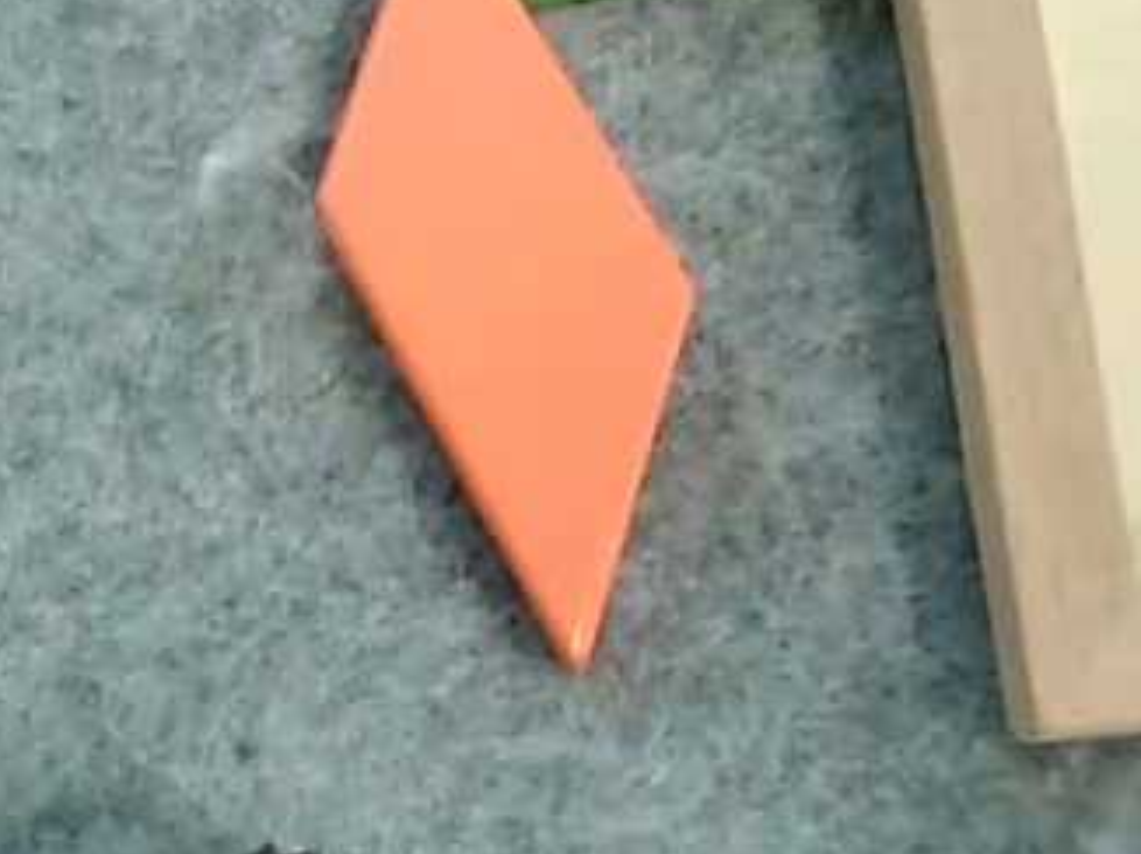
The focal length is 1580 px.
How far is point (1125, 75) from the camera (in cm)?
13.8
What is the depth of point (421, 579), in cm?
14.3
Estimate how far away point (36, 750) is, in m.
0.146
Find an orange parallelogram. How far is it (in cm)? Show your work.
Location: (505, 267)
Endpoints: (383, 340), (643, 195)
Size in the image = sqrt((643 - 383)^2 + (340 - 195)^2) = 298 px
Physical size: about 2.6 cm
Depth = focal length * physical size / size in the image = 1580 * 2.6 / 298 = 13.8 cm
